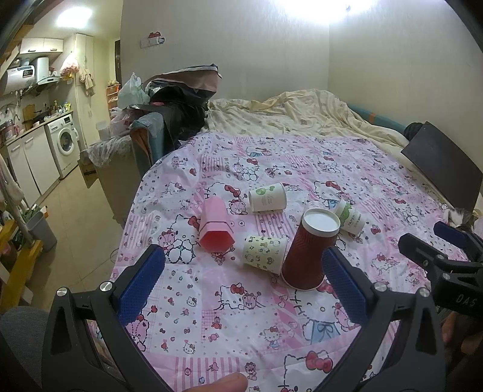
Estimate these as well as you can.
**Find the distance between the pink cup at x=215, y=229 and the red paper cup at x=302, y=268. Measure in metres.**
0.17 metres

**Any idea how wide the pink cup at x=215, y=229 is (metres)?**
0.06 metres

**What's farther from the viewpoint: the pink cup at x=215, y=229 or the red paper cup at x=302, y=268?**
the pink cup

